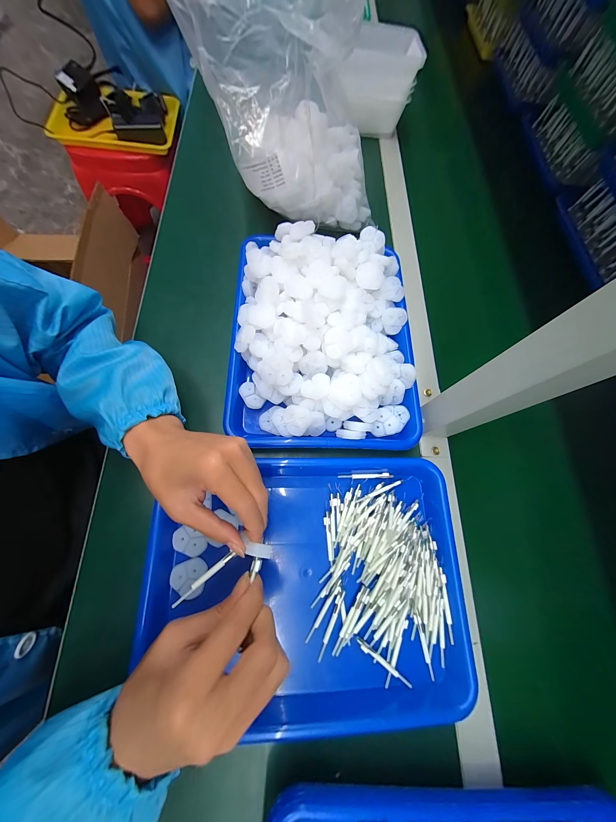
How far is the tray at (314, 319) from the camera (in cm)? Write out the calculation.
Endpoints: (307, 221), (307, 448)
Actual size ≈ 30.7 cm
Apparent size = 448 − 221 = 227 px
Focal length ≈ 270 px
Depth = focal length × actual size / apparent size = 270 × 30.7 / 227 = 36.5 cm
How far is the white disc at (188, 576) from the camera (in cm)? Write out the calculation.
Endpoints: (188, 559), (188, 599)
Actual size ≈ 4.2 cm
Apparent size = 599 − 559 = 40 px
Depth = focal length × actual size / apparent size = 270 × 4.2 / 40 = 28.4 cm
